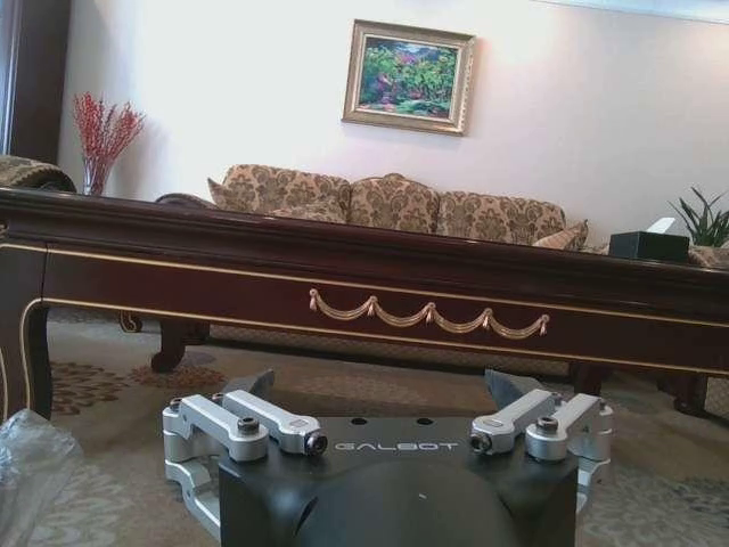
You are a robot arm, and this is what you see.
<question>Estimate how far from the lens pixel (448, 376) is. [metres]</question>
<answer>About 1.92m.</answer>
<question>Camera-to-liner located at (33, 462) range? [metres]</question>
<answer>Looks like 0.36m.</answer>
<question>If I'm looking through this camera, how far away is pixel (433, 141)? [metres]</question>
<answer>Pixel (433, 141) sits about 2.90m away.</answer>
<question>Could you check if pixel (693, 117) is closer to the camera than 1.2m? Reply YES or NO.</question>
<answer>NO</answer>
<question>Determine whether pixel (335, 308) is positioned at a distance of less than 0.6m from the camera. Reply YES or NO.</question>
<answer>NO</answer>
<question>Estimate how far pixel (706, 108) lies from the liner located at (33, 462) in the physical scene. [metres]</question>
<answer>The distance is about 3.83m.</answer>
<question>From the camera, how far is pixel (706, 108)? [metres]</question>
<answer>The depth is 2.92m.</answer>
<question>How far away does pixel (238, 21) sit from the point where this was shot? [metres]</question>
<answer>Pixel (238, 21) sits about 2.84m away.</answer>
